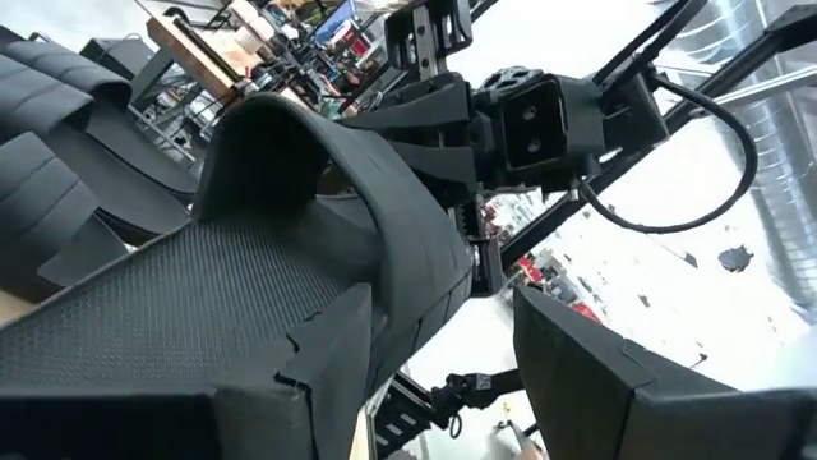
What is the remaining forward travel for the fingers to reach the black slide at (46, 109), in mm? about 243 millimeters
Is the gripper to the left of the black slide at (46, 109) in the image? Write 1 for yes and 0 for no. 0
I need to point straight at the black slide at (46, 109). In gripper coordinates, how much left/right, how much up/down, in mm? left by 302 millimeters, up by 37 millimeters
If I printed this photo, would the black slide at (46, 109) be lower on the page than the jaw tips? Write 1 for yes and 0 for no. 0
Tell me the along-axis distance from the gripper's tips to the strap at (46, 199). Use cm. about 17.6 centimeters
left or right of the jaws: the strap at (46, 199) left
